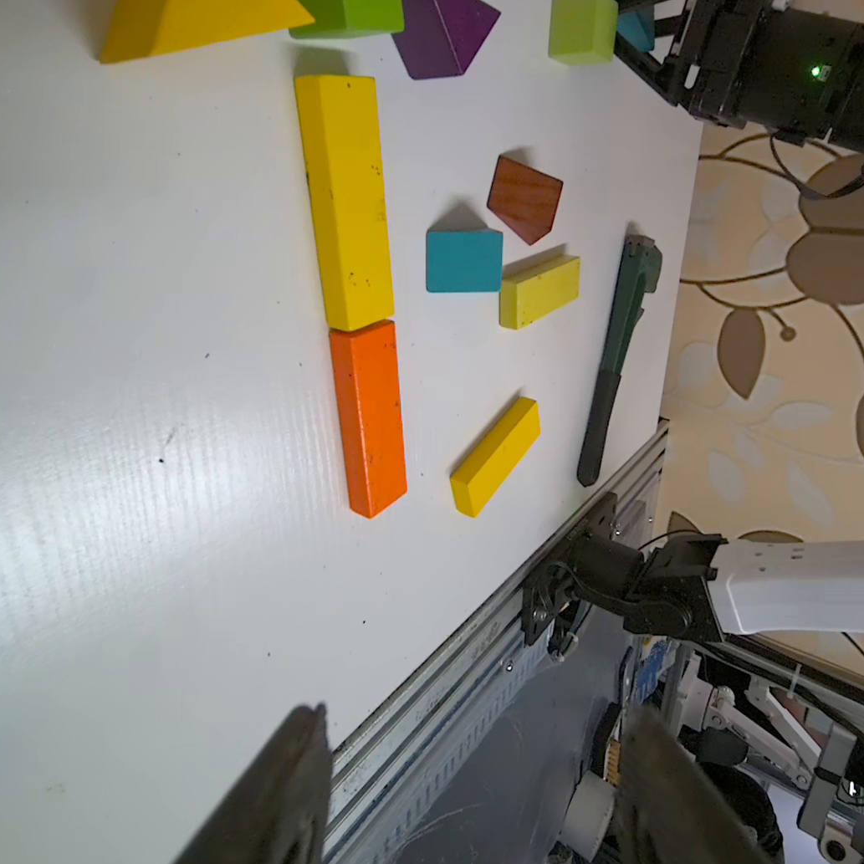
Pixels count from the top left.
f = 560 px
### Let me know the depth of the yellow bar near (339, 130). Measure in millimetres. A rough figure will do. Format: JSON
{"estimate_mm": 215}

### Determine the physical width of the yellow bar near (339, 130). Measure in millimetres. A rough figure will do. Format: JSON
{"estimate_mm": 30}

